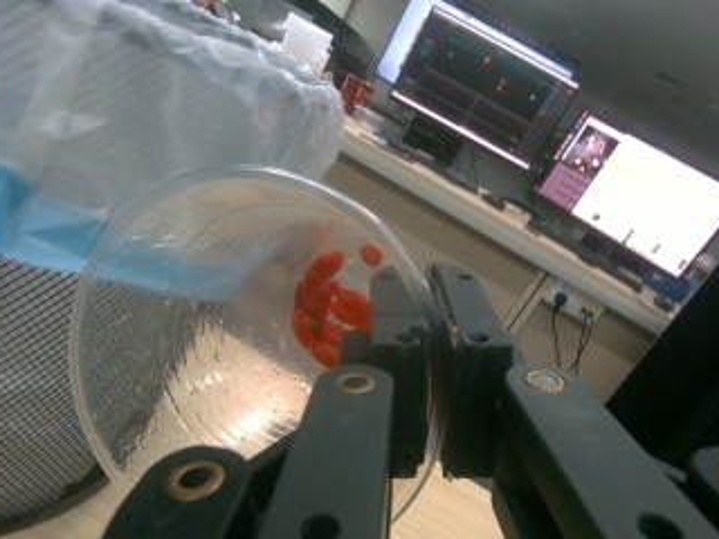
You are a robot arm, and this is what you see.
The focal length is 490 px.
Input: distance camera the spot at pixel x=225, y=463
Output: about 0.06 meters
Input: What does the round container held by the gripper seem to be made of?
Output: It seems to be made of clear plastic.
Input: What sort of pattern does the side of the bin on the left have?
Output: a fine mesh grid
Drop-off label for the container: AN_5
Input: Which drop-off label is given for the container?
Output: AN_5
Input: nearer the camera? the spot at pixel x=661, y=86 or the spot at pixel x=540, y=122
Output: the spot at pixel x=540, y=122
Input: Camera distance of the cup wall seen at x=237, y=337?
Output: about 0.17 meters
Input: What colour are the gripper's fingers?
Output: dark grey
